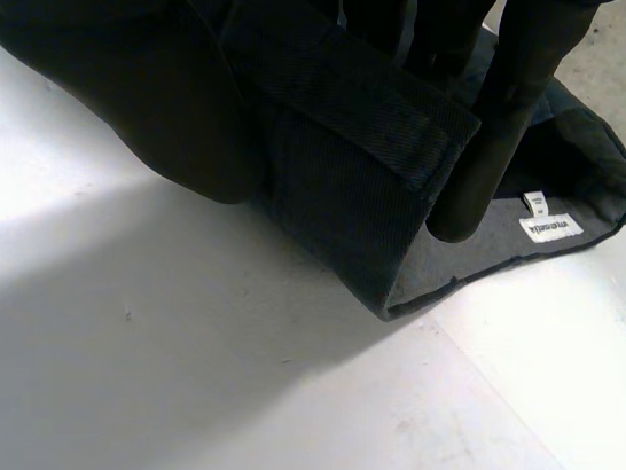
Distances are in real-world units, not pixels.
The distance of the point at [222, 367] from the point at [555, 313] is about seven inches.
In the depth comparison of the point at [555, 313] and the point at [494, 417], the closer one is the point at [494, 417].
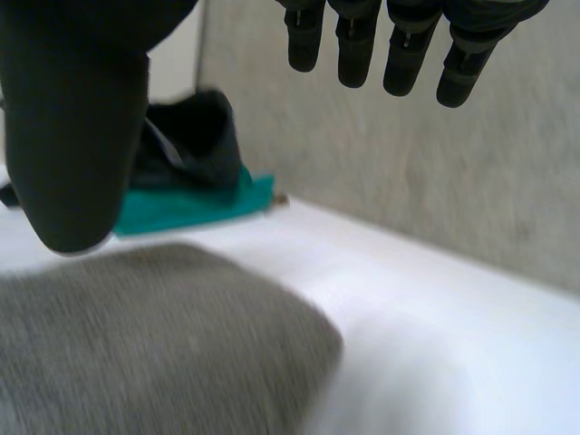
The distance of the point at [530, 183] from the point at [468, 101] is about six inches.
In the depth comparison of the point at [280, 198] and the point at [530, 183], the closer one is the point at [530, 183].
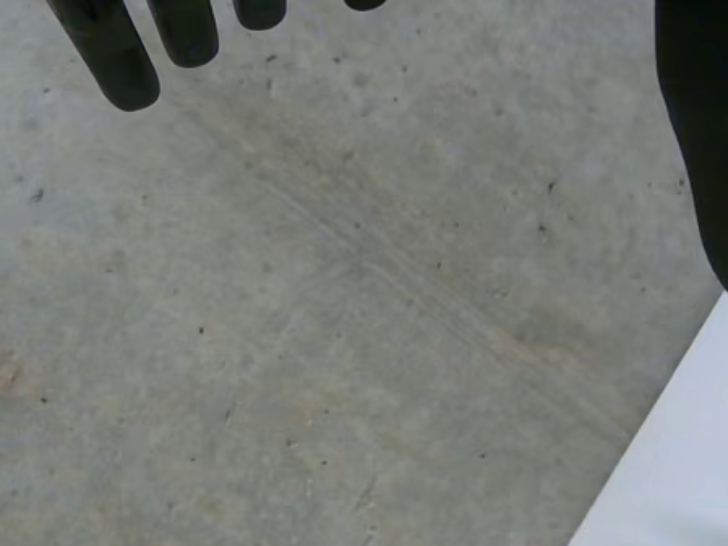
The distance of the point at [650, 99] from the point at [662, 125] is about one inch.
